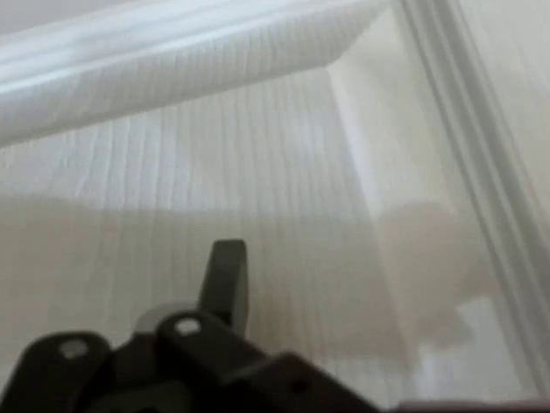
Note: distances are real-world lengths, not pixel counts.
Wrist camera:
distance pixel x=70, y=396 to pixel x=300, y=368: 3.4cm
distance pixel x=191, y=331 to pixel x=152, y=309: 8.2cm
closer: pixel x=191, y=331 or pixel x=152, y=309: pixel x=191, y=331
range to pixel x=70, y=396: 9.7cm
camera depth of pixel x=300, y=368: 9.6cm
